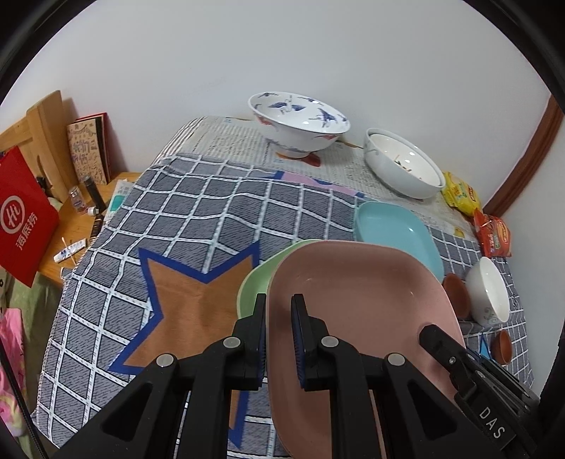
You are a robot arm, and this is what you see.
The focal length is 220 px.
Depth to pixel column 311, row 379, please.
2.6 in
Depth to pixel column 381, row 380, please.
2.4 in
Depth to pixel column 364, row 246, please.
5.9 in
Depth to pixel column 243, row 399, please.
5.9 in
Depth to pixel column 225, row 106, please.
15.8 in
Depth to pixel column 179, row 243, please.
7.9 in
